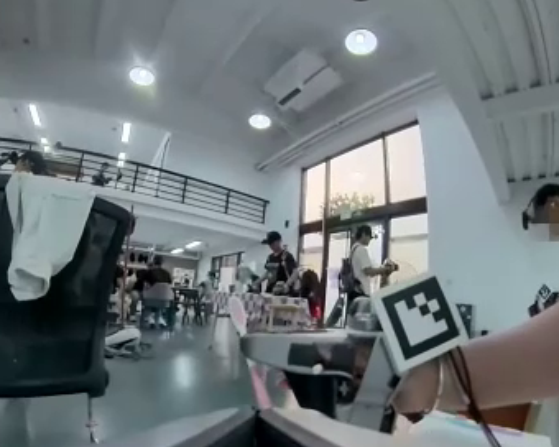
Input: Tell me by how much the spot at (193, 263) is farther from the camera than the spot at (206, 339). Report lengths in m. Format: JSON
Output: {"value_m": 3.45}
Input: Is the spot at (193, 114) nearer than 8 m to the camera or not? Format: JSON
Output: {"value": true}
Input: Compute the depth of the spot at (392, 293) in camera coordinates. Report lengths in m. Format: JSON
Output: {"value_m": 0.18}
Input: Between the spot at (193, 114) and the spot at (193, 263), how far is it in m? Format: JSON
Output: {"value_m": 3.95}
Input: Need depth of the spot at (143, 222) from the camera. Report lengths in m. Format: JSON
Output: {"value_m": 5.61}
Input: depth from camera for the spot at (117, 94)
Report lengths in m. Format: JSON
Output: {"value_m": 4.87}
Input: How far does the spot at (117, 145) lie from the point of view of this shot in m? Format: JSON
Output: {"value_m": 5.43}
